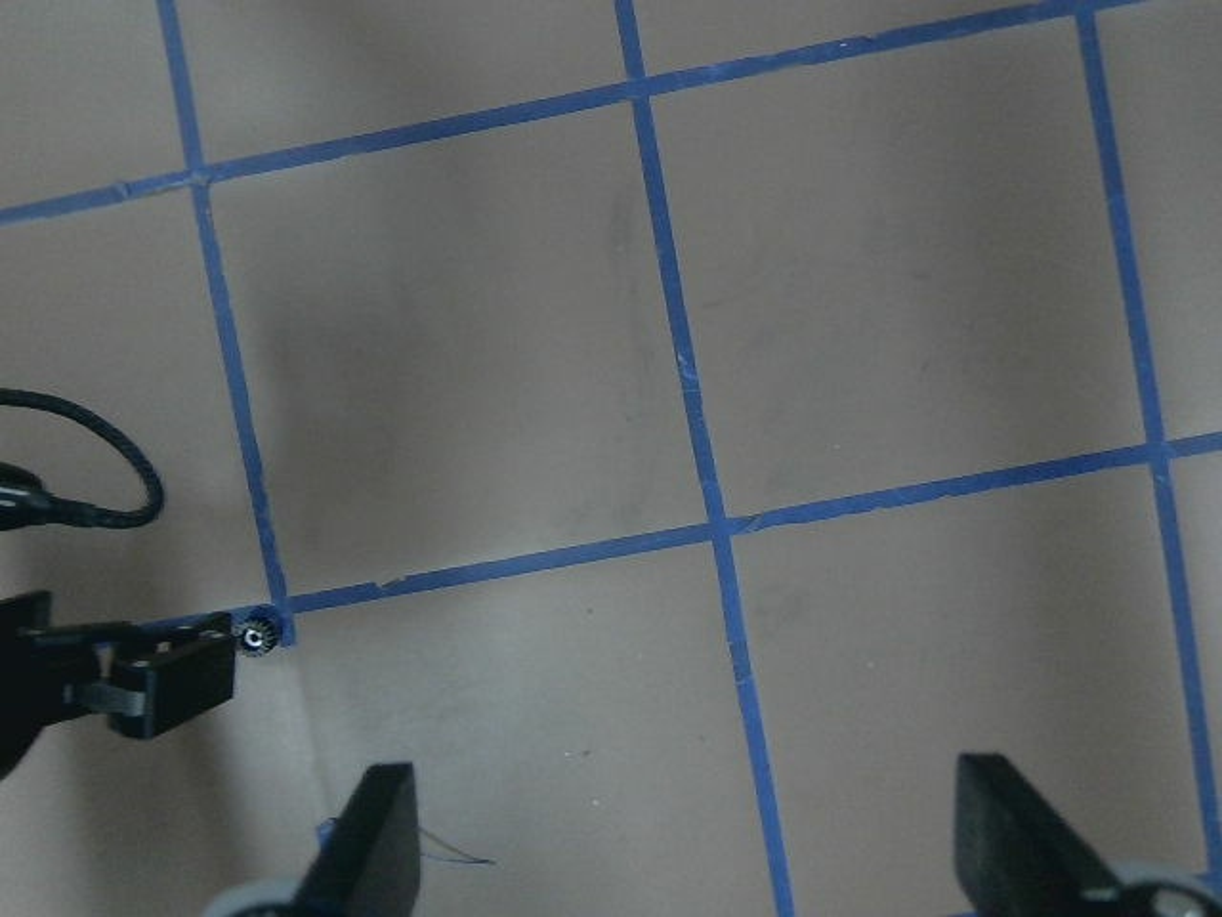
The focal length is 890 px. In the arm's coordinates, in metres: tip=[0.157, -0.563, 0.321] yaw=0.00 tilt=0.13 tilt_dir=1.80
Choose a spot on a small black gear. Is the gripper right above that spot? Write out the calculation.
Small black gear: pixel (256, 635)
Spot straight below the gripper: (657, 570)
Offset right in the picture ≈ -0.220 m
Offset up in the picture ≈ -0.032 m
Picture right, in the arm's axes = (cos(yaw), sin(yaw)) = (cos(0.00), sin(0.00)) = (1.000, 0.000)
Picture up, in the arm's axes = (-sin(yaw), cos(yaw)) = (0.000, 1.000)
Move = offset right · picture right + offset up · picture up = -0.220 · (1.000, 0.000) + (-0.032) · (0.000, 1.000) = (-0.220, -0.032) m
Goal = tip + move = (0.157, -0.563) + (-0.220, -0.032) = (-0.063, -0.595) m
Length of the move = √((-0.220)² + (-0.032)²) = 0.222 m
Lined up (within 0.02 m)? 0.222 ≥ 0.02, so no
